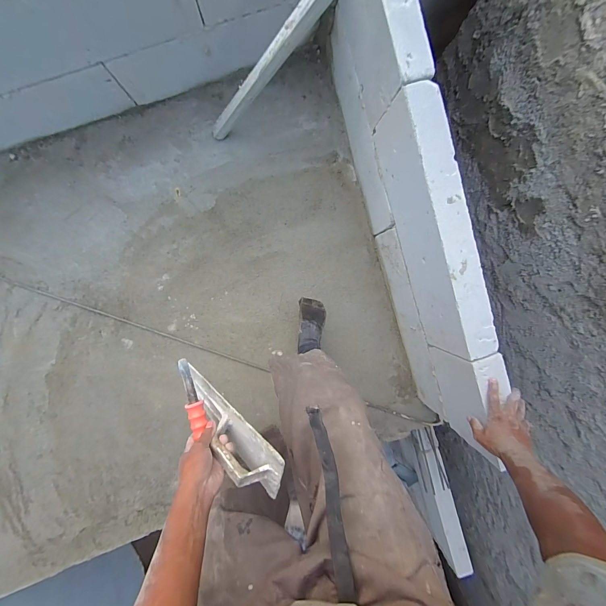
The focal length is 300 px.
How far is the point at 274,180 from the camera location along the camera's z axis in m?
1.001

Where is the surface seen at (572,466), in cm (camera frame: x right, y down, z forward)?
(102.6, 62.2, 114.3)

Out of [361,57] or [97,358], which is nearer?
[361,57]

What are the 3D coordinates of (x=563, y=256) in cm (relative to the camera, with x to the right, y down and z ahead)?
(76.8, -13.9, 88.7)

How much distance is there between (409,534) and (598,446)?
3.245 feet

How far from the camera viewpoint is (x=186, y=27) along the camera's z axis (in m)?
0.742

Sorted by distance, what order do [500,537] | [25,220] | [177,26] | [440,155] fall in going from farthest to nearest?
[500,537] → [25,220] → [177,26] → [440,155]

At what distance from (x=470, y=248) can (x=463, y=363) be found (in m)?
0.265

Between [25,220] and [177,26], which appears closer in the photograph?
[177,26]

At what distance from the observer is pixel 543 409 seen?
47.34 inches

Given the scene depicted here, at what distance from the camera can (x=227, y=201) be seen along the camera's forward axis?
1.003m

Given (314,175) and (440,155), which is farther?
(314,175)

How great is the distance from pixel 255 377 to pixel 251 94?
0.855 metres

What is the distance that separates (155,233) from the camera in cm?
99.6

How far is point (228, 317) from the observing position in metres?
1.029

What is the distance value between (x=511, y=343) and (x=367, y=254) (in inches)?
29.84

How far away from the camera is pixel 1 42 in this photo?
2.143 ft

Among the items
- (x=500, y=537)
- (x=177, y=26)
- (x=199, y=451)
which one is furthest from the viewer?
(x=500, y=537)

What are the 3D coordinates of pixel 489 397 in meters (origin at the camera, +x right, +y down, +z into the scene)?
(0.415, 0.209, 0.667)

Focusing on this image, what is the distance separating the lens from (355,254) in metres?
1.042

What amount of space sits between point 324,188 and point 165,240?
0.562 metres

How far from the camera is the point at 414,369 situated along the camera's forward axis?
1.026 meters

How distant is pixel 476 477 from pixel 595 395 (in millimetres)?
1497
